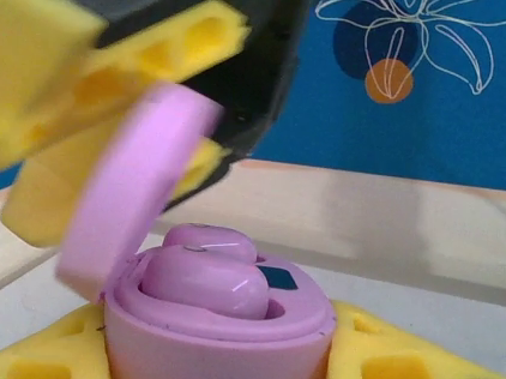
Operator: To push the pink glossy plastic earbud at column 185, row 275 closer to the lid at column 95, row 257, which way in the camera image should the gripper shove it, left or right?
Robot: left
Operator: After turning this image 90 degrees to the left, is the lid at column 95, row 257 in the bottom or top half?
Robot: bottom
